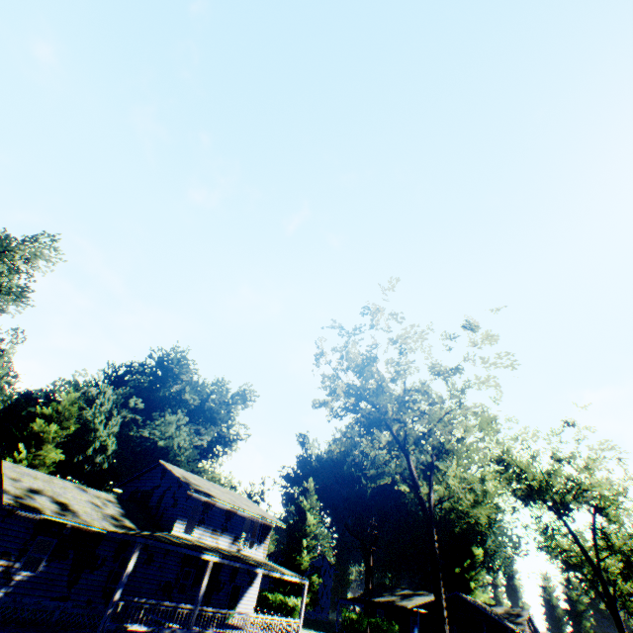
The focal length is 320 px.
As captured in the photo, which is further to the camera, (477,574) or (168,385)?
(477,574)

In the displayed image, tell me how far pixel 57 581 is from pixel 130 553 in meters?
3.78

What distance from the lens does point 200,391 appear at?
5000 centimetres

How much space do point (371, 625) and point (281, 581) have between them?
1613 cm

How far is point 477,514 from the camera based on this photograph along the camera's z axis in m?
22.1

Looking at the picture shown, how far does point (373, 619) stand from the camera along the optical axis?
1384 inches

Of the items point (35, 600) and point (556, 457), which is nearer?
point (35, 600)

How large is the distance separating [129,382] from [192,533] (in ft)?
99.6

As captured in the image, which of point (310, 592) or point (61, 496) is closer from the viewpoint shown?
point (61, 496)

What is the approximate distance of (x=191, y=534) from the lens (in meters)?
24.0

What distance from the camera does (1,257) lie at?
35.8m

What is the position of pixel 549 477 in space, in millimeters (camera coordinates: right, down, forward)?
(30104, 20773, 40906)

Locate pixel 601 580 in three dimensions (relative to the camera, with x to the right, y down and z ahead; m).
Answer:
(32.43, 29.96, 35.97)

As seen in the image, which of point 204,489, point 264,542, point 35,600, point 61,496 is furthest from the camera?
point 264,542

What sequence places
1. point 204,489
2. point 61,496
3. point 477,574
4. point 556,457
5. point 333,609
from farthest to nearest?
point 333,609 → point 477,574 → point 556,457 → point 204,489 → point 61,496

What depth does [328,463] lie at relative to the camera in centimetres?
7562

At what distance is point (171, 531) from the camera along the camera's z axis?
896 inches

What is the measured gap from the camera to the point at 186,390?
149 ft

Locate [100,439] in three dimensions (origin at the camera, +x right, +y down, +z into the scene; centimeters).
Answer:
(-2373, 1352, 3475)

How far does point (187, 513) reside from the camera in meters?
23.9

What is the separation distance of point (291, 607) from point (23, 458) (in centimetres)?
3620

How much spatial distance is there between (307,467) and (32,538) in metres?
60.8

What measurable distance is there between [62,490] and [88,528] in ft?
12.2
